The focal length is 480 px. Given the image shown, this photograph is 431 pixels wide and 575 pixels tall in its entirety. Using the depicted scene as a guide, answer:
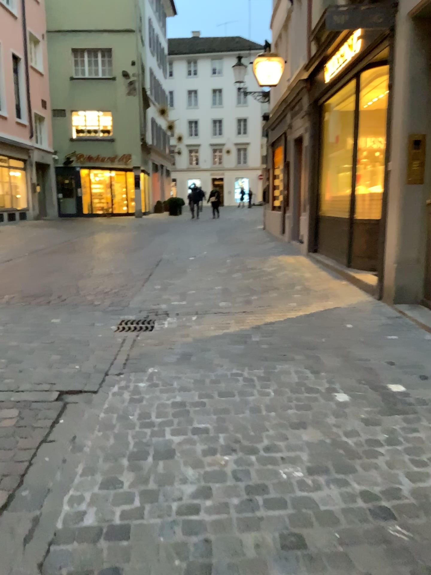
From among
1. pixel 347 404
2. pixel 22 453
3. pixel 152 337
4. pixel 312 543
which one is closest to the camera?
pixel 312 543

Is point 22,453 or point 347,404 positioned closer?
point 22,453

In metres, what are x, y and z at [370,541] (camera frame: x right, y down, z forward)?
(0.55, 0.92, 1.68)

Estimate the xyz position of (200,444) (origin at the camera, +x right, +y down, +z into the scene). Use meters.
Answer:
(-0.07, 0.81, 2.36)

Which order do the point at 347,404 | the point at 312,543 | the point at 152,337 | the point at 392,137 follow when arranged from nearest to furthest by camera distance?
the point at 312,543
the point at 347,404
the point at 152,337
the point at 392,137

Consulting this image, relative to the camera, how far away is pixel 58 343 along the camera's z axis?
3.90 meters

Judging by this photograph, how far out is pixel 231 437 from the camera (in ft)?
7.94

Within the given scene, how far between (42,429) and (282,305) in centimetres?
291

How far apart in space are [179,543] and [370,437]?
1.14m

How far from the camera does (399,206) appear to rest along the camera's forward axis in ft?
15.4

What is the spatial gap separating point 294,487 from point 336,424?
62 centimetres

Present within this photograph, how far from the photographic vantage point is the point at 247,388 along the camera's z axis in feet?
9.84

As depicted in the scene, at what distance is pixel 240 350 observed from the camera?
369 centimetres

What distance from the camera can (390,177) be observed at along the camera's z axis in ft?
15.6

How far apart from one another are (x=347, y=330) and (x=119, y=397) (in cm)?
211

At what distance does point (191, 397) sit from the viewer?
2.89m

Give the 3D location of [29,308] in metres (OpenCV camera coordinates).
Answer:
(-1.93, 0.28, 4.96)

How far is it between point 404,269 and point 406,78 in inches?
71.7

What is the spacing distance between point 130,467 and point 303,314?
2.76 m

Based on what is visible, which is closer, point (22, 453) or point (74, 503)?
point (74, 503)

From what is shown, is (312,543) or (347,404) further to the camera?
(347,404)

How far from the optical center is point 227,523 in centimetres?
180

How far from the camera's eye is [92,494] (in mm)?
1999
